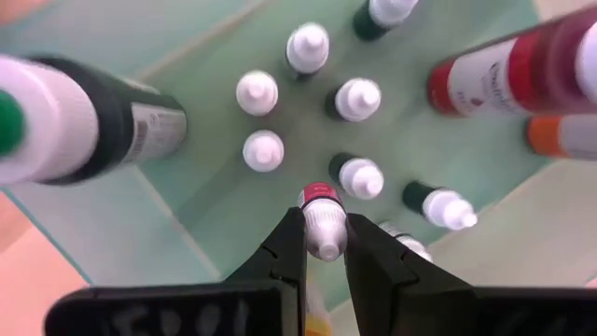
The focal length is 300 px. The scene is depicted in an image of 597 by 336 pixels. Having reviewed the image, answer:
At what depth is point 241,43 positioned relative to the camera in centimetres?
15.5

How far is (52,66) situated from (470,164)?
19.7 cm

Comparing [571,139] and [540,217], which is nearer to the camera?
[571,139]

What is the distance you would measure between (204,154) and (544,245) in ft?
0.729

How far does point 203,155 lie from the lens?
0.161m

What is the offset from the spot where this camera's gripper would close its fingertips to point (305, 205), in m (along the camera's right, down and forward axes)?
(-0.008, -0.006, 0.002)

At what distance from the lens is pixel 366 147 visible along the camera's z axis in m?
0.172

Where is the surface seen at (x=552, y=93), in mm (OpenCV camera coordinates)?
(83, -25, 99)

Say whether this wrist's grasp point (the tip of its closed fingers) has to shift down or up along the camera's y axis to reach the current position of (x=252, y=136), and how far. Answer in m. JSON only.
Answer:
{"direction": "up", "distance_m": 0.034}

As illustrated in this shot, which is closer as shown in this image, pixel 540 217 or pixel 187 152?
pixel 187 152

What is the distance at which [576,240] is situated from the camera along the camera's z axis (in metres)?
0.199

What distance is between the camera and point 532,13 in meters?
0.172

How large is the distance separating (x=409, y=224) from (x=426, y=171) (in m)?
0.033

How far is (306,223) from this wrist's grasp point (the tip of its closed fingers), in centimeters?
1.5

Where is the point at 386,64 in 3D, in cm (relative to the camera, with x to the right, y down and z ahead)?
(4.7, -5.8, 16.6)

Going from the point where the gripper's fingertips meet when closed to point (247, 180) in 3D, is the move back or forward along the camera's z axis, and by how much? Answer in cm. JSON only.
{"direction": "forward", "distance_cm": 5.6}

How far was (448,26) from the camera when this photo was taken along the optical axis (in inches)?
6.58

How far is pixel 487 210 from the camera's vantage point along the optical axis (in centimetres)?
18.7

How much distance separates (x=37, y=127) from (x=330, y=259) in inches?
3.13

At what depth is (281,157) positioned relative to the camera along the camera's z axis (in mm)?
128

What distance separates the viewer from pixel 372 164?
136 millimetres

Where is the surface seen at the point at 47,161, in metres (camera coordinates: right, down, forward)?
(-0.056, -0.002, 0.065)

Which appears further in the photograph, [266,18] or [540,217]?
[540,217]

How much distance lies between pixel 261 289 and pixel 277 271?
28 mm
